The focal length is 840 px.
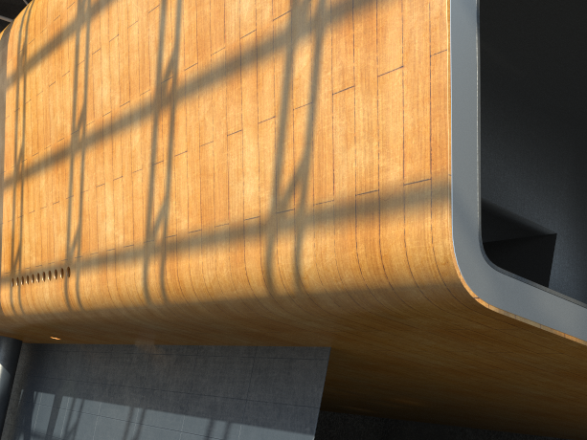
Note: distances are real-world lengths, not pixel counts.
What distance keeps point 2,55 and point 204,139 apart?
7490 mm

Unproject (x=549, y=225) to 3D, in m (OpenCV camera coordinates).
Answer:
(4.69, 0.10, 15.64)

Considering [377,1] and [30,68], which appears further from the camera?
[30,68]

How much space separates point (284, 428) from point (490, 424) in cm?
821

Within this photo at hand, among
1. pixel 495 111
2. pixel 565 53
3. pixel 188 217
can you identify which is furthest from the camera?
pixel 495 111

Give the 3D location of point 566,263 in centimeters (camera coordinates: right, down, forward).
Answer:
(511, 81, 1582)

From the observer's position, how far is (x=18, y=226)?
14.1 m

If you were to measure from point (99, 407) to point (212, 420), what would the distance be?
13.4 ft

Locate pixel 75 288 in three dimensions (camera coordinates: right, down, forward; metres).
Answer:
(-3.07, 0.96, 11.96)

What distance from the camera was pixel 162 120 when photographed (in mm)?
9808

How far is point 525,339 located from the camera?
6940mm

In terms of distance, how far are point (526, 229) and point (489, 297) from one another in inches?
401

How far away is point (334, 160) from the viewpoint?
7105 millimetres

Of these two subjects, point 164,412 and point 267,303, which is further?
point 164,412

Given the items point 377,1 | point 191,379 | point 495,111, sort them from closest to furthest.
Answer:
1. point 377,1
2. point 191,379
3. point 495,111

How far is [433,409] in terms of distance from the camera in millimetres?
15975

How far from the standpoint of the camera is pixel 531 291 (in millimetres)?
6391

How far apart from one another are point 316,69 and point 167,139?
2.82m

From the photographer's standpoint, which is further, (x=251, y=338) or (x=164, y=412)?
(x=164, y=412)

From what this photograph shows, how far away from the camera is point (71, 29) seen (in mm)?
12270

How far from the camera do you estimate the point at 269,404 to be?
10.4 m

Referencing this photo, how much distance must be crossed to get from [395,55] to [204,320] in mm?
4310

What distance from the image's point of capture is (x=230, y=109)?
8562 mm
